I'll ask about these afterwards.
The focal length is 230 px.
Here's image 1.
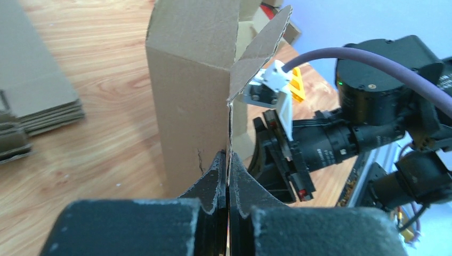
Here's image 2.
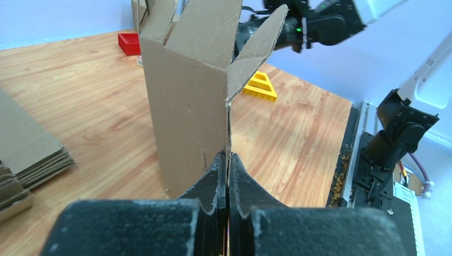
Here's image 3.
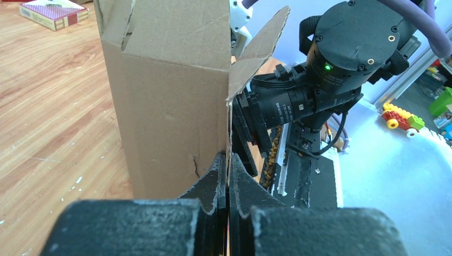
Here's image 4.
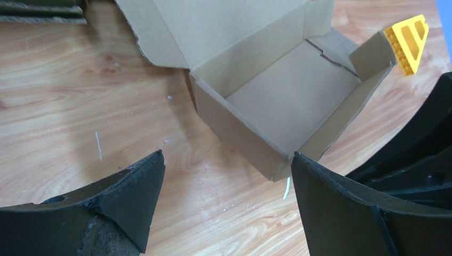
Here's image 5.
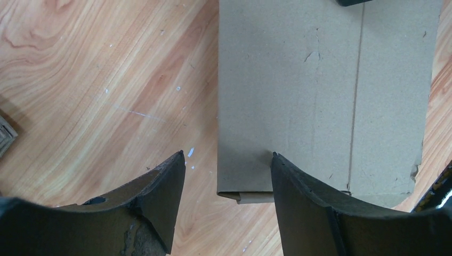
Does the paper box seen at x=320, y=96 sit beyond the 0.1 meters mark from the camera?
yes
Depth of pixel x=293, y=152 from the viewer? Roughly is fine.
0.15 meters
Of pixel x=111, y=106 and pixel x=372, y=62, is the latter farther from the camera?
no
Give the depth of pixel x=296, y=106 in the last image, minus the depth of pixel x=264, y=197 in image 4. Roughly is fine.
-0.10 meters
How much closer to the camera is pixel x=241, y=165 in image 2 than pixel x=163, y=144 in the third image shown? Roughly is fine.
0.05 meters
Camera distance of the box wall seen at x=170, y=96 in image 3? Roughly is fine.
0.15 meters
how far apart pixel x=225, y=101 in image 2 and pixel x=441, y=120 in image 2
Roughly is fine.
0.76 meters
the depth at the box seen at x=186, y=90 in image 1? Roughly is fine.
0.15 meters
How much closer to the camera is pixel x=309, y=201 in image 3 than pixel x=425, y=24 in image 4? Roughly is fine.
0.08 meters
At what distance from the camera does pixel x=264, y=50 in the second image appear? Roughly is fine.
0.13 meters
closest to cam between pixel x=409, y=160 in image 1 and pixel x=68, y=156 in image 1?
pixel x=68, y=156 in image 1
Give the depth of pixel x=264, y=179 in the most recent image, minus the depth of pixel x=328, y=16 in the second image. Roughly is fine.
-0.17 meters
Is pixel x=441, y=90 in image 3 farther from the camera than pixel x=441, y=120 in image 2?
yes
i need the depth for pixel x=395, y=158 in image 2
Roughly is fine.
0.44 meters
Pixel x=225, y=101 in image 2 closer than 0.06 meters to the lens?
no
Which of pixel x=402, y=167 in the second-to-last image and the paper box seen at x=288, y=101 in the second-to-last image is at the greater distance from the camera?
the paper box seen at x=288, y=101 in the second-to-last image
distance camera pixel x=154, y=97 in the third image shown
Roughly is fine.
0.15 meters
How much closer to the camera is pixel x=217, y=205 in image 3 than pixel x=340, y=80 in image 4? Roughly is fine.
0.19 meters
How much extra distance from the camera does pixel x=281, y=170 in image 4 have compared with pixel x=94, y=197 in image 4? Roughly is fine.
0.10 meters
